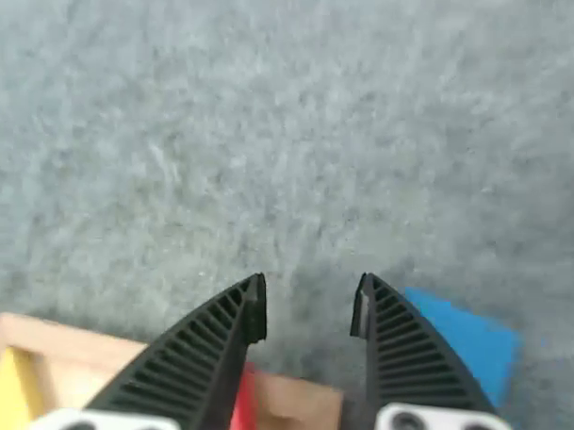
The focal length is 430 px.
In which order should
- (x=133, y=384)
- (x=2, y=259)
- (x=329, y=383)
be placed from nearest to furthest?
(x=133, y=384) → (x=329, y=383) → (x=2, y=259)

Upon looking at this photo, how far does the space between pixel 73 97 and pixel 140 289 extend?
0.332 feet

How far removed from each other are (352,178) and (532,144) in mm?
63

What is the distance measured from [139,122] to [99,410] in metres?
0.14

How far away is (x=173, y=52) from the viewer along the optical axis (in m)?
0.20

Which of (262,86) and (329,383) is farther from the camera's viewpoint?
(262,86)

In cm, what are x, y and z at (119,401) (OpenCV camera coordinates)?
(-3.1, 3.4, 7.9)

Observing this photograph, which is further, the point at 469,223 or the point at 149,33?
the point at 149,33

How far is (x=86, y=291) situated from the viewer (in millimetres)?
160

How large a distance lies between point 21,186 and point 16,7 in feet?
0.38

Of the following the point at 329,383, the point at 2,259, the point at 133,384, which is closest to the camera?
the point at 133,384

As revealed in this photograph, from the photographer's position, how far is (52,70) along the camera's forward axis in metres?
0.20

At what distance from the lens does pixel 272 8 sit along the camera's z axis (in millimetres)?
195

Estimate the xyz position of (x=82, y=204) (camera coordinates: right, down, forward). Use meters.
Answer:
(-0.083, -0.004, 0.173)

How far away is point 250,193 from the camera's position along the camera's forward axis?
163mm

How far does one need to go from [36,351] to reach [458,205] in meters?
0.15

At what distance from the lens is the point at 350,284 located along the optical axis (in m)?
0.14

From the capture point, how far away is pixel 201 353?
0.09m

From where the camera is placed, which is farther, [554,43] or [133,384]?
[554,43]

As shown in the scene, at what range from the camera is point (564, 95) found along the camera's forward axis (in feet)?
0.52

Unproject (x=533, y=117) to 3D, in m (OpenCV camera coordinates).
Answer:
(0.089, -0.035, 0.156)

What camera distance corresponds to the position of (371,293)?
4.42 inches

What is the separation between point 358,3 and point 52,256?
0.544ft
